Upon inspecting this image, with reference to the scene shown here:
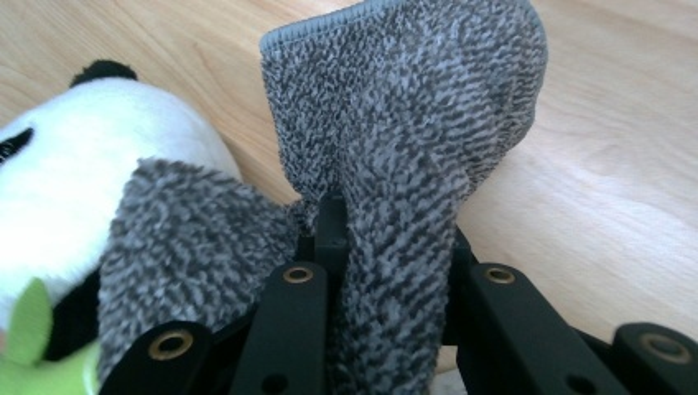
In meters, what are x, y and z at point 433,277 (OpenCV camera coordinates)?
(0.016, 0.015, 0.069)

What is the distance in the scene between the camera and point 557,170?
155 mm

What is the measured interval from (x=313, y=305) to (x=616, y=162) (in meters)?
0.149

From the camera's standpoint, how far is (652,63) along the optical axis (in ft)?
0.477

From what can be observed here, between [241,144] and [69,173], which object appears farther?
[241,144]

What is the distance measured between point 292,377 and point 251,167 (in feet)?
0.569

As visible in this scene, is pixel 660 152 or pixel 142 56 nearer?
pixel 660 152

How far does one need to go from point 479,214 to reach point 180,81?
19.9 centimetres

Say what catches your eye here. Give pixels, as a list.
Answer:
- cloth (412, 107)
- panda (83, 157)

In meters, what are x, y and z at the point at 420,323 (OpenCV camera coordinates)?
(0.014, 0.024, 0.067)

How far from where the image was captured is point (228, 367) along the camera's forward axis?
0.062 metres

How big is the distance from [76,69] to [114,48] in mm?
40

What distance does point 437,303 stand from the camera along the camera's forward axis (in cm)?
6.9

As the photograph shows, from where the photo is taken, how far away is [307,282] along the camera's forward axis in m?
0.070

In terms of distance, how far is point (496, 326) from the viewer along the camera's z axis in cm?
6.0

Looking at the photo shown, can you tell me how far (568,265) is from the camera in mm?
152

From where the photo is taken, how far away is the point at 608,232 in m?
0.148
